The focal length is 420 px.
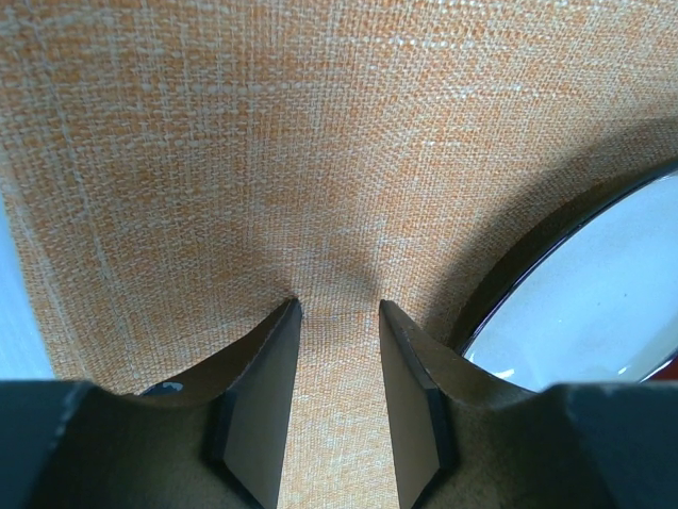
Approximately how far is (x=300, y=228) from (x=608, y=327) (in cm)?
17.2

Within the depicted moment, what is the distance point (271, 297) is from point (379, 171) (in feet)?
0.17

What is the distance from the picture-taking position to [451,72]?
0.11m

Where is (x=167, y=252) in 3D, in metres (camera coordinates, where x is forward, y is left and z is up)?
(0.110, 0.045, 0.000)

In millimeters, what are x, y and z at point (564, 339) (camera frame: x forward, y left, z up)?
(198, -109, -41)

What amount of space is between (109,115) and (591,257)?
174mm

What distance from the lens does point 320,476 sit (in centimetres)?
21.1

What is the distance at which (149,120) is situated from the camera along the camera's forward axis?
3.46 inches

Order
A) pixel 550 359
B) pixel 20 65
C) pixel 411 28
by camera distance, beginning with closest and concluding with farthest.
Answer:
pixel 20 65 < pixel 411 28 < pixel 550 359

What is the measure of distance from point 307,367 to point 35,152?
11.5cm

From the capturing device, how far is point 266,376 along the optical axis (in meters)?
0.09

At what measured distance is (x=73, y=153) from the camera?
0.09 meters

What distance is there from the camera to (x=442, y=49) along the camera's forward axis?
10.7cm

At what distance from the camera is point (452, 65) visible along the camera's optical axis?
0.11 meters

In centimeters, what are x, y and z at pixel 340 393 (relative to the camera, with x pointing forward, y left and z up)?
(18.0, 0.0, -6.0)

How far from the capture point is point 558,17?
0.11 metres

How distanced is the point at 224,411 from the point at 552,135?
13.2 centimetres

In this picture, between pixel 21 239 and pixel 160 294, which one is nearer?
pixel 21 239

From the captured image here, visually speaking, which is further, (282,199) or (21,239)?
(282,199)

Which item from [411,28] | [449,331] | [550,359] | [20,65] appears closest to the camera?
[20,65]

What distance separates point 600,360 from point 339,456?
14.9 cm

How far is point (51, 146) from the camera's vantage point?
83 millimetres
